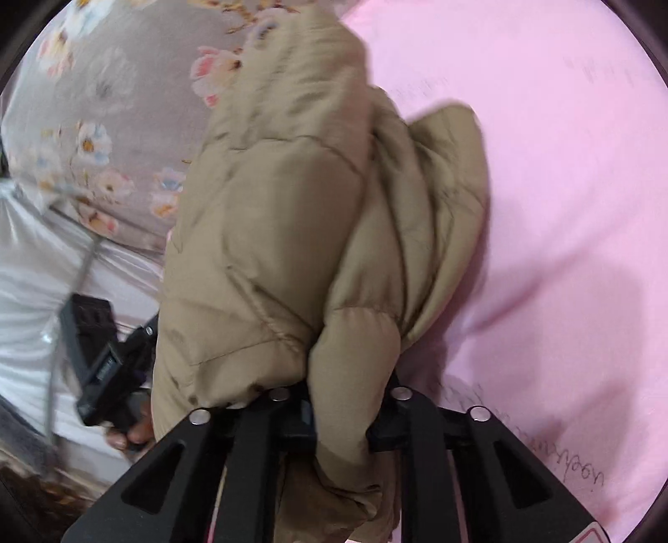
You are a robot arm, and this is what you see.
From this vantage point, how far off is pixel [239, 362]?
Approximately 2.9 inches.
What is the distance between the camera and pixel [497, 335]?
Approximately 3.6 inches.
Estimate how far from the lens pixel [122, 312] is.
Approximately 27.6 inches.
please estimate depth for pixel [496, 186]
Estimated at 4.3 inches.
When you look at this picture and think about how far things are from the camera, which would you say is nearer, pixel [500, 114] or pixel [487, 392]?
It's pixel [487, 392].
